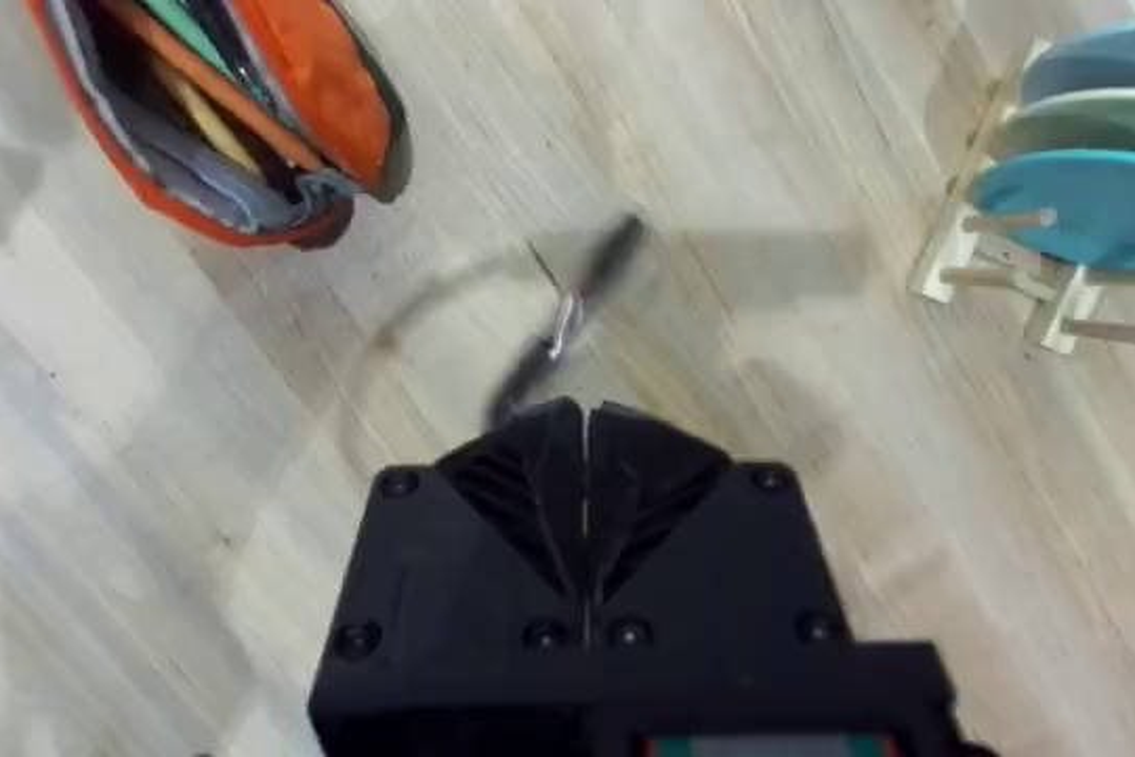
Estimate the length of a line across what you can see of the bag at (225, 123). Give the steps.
Physical size ≈ 13.2 cm
Edge pixels: (85, 123), (406, 123)
Size in the image = 406 - 85 = 321 px
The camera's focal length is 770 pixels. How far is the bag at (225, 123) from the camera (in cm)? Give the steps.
Distance = focal length × physical size / size in the image = 770 × 13.2 / 321 = 31.7 cm
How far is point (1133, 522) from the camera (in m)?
0.41
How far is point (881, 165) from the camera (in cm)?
37.1
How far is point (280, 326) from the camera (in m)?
0.37
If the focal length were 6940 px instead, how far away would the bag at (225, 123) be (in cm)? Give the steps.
Distance = focal length × physical size / size in the image = 6940 × 13.2 / 321 = 285.4 cm
